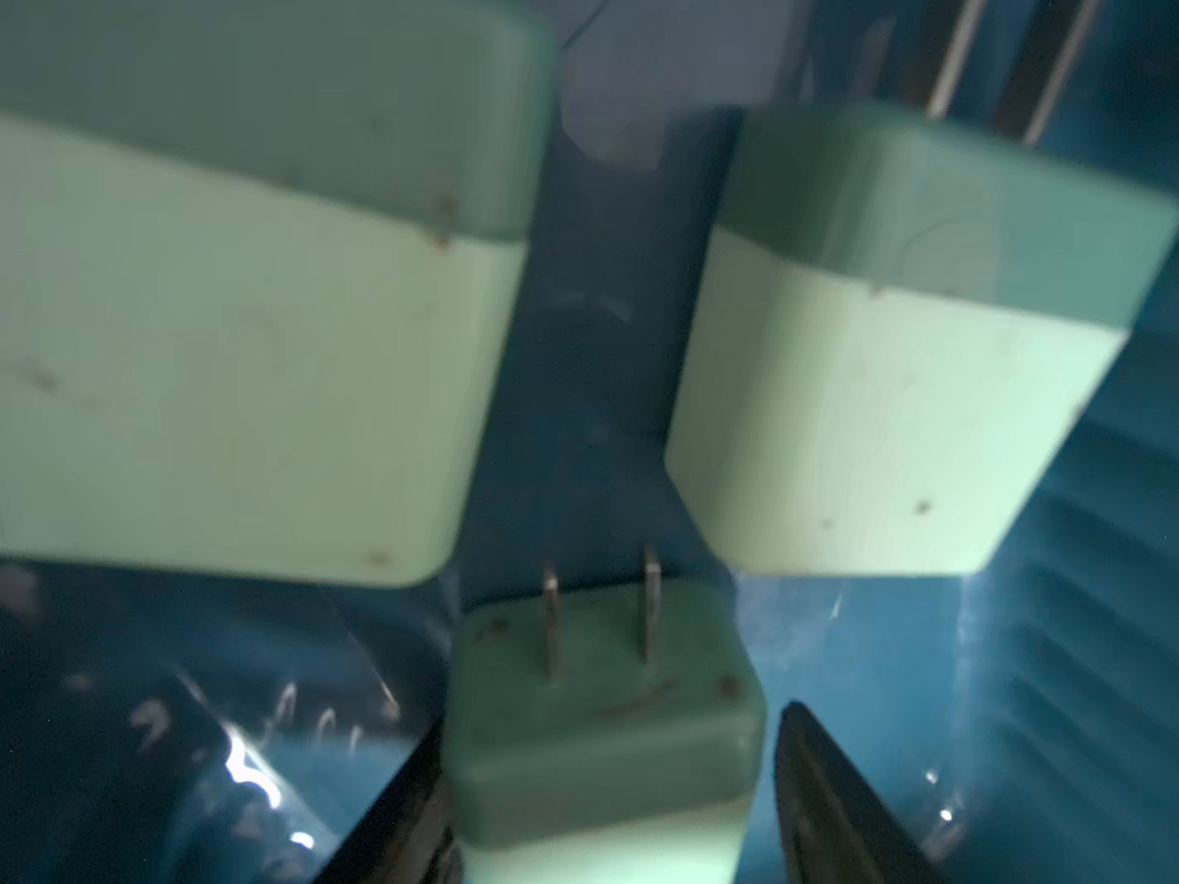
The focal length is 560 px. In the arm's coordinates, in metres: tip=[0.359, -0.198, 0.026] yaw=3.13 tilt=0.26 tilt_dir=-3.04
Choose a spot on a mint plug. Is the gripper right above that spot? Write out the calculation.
Mint plug: pixel (601, 758)
Spot straight below the gripper: (625, 726)
Error right in the image ≈ -0.007 m
Error up in the image ≈ 0.019 m (as if seen from straight overhead; perspective puts the point's pixel below the landing spot)
Image right, in the arm's axes = (cos(yaw), sin(yaw)) = (cos(3.13), sin(3.13)) = (-1.000, 0.012)
Image up, in the arm's axes = (-sin(yaw), cos(yaw)) = (-0.012, -1.000)
Move = error right × image right + error up × image up = -0.007 × (-1.000, 0.012) + 0.019 × (-0.012, -1.000) = (0.007, -0.019) m
Goal = tip + move = (0.359, -0.198) + (0.007, -0.019) = (0.366, -0.217) m
Length of the move = √(0.007² + (-0.019)²) = 0.02025 m
Lined up (within 0.02 m)? 0.02025 ≥ 0.02, so no
